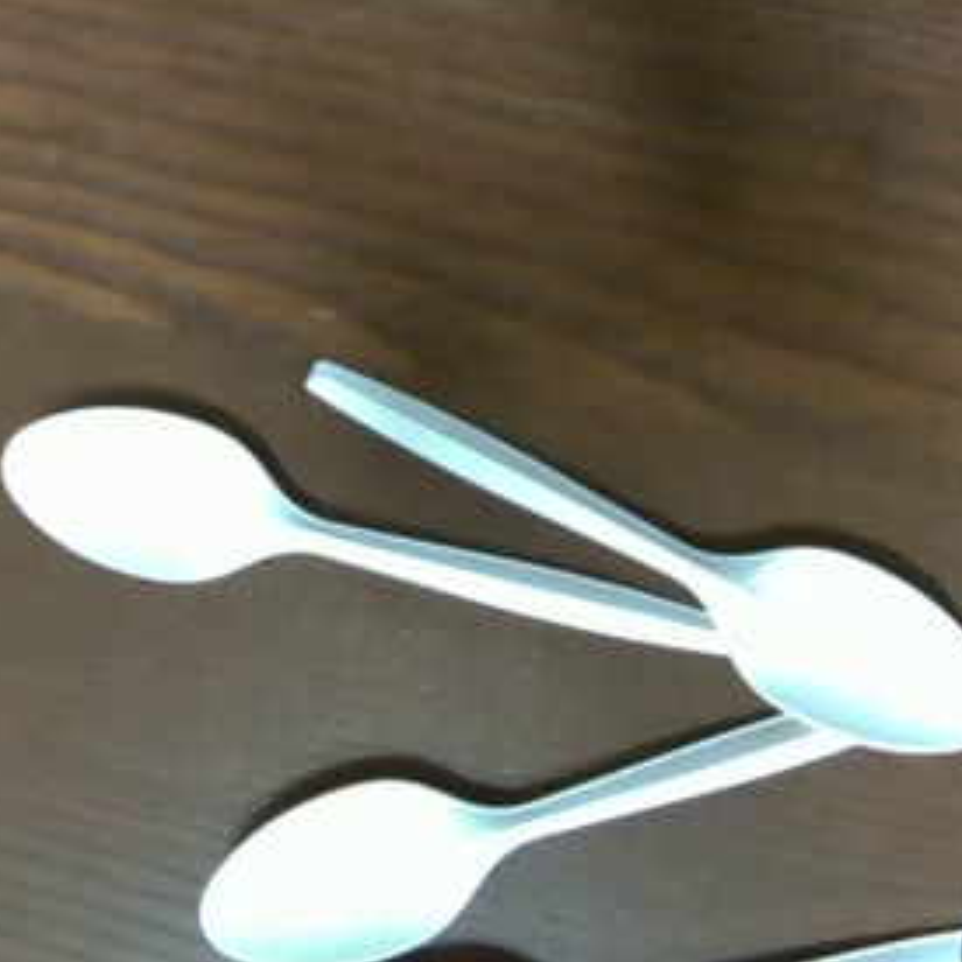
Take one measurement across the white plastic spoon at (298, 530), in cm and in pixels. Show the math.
Physical size ~ 16.7 cm
Opposite edges: (6, 457), (716, 635)
Size in pixels = sqrt((716 - 6)**2 + (635 - 457)**2) = 732 px
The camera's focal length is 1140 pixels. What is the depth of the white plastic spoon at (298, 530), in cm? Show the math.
Depth = focal length * physical size / size in pixels = 1140 * 16.7 / 732 = 26.0 cm
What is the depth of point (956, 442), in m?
0.26
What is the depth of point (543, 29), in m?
0.27
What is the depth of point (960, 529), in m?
0.26
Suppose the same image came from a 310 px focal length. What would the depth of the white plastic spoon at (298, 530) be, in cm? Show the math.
Depth = focal length * physical size / size in pixels = 310 * 16.7 / 732 = 7.1 cm
